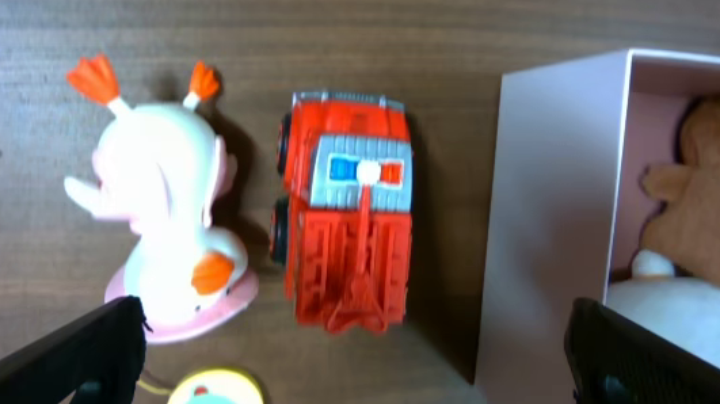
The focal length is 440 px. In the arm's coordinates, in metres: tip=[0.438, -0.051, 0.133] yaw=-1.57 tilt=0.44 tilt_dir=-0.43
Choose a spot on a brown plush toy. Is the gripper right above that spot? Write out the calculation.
Brown plush toy: pixel (719, 231)
Where the gripper would land: (316, 239)
Offset right in the picture ≈ 0.220 m
Offset up in the picture ≈ -0.007 m
Picture right, in the arm's axes = (cos(yaw), sin(yaw)) = (cos(-1.57), sin(-1.57)) = (0.001, -1.000)
Picture up, in the arm's axes = (-sin(yaw), cos(yaw)) = (1.000, 0.001)
Move = offset right × picture right + offset up × picture up = 0.220 × (0.001, -1.000) + (-0.007) × (1.000, 0.001) = (-0.007, -0.220) m
New position = tip + move = (0.438, -0.051) + (-0.007, -0.220) = (0.431, -0.271) m
Length of the move = √((-0.007)² + (-0.220)²) = 0.220 m
Lined up (within 0.02 m)? 0.220 ≥ 0.02, so no
